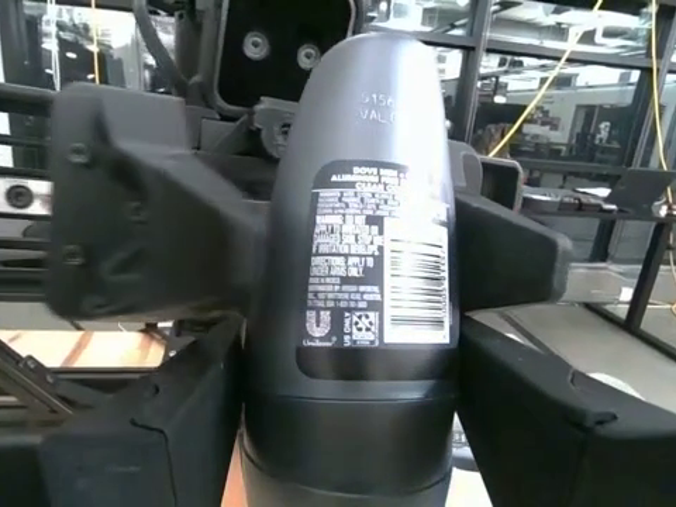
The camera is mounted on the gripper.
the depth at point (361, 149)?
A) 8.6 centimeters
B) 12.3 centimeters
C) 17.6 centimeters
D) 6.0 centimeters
A) 8.6 centimeters
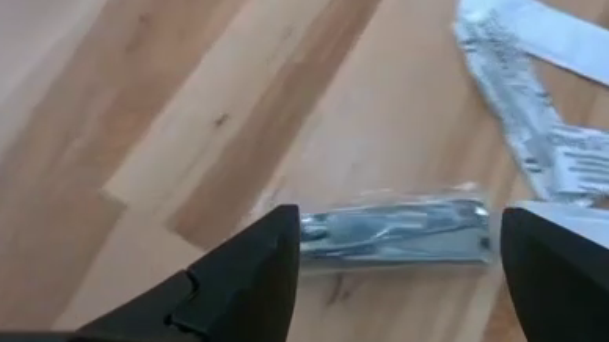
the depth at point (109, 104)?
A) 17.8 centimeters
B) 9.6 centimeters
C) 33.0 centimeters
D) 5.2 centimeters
A) 17.8 centimeters
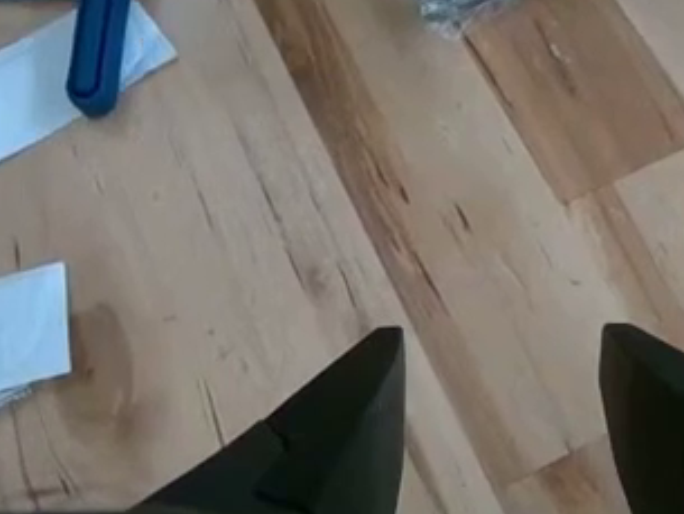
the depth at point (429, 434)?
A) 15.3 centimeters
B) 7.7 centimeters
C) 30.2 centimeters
A) 15.3 centimeters
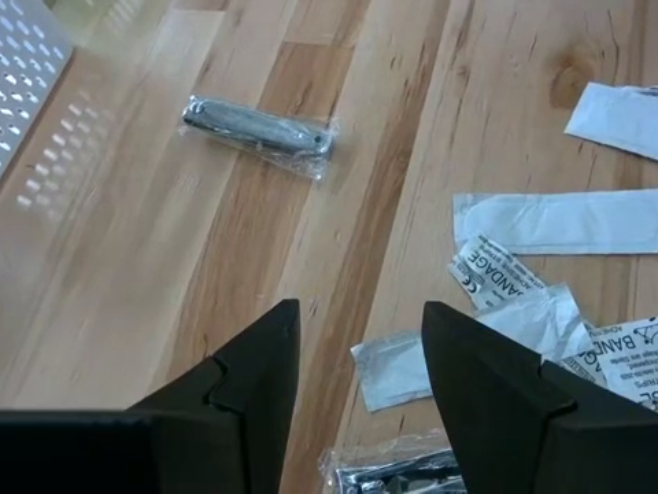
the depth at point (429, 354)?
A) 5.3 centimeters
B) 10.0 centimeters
B) 10.0 centimeters
